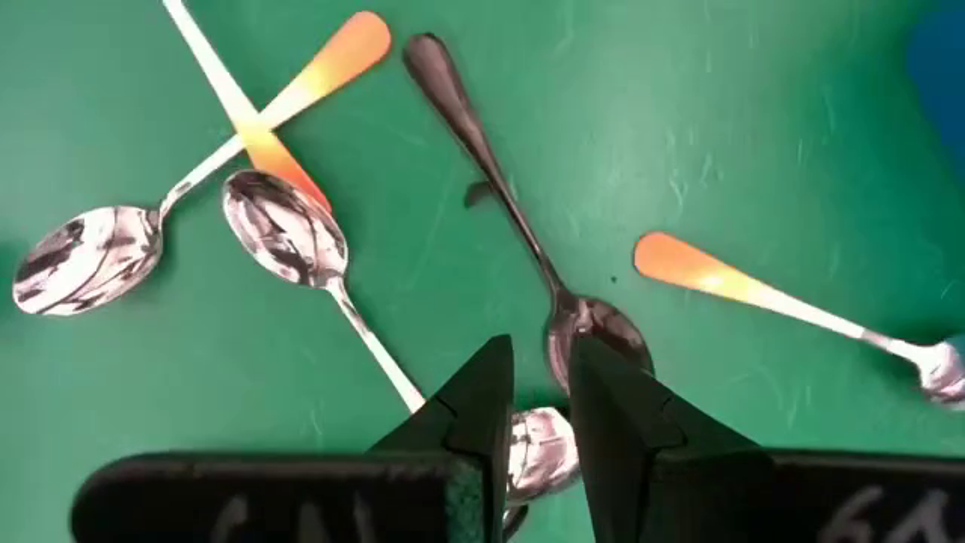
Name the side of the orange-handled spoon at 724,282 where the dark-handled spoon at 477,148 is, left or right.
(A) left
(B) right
A
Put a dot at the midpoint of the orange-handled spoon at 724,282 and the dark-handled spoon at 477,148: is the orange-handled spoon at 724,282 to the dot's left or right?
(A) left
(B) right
B
